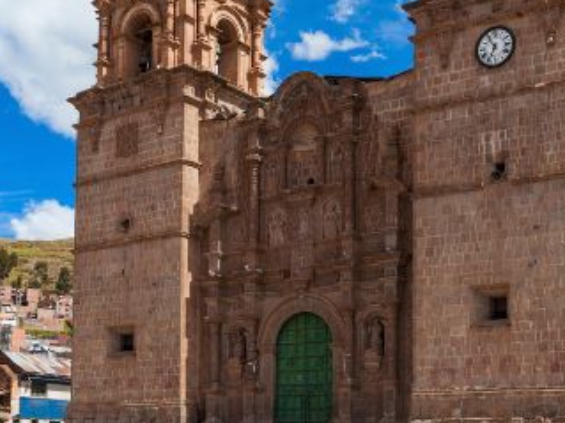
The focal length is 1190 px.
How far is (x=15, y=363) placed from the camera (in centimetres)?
5824

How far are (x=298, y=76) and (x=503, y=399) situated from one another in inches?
378

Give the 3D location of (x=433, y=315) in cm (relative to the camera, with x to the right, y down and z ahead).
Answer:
(317, 220, 2526)

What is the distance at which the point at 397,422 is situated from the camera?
25.8 metres

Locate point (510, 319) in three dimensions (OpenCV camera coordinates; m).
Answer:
(4.60, 2.17, 24.12)

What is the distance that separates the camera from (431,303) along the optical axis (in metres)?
25.3

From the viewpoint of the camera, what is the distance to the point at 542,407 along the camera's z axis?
23390mm

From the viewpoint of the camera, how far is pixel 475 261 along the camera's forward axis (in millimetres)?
24822

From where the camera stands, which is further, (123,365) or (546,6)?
(123,365)

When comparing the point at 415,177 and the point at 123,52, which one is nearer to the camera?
the point at 415,177

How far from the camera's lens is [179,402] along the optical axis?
29215 mm

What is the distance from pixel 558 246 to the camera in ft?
77.8

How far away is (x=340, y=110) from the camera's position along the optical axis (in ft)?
92.4

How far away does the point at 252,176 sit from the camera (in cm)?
2904

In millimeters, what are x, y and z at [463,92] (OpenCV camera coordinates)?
(3872, -2546, 25577)

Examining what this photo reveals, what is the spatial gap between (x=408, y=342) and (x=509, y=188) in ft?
13.8

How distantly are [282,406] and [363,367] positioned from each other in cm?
268

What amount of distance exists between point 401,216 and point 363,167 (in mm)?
1615

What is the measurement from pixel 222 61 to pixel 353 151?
7.45 m

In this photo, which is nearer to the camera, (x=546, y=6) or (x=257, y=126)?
(x=546, y=6)

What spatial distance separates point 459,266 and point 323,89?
19.7 ft
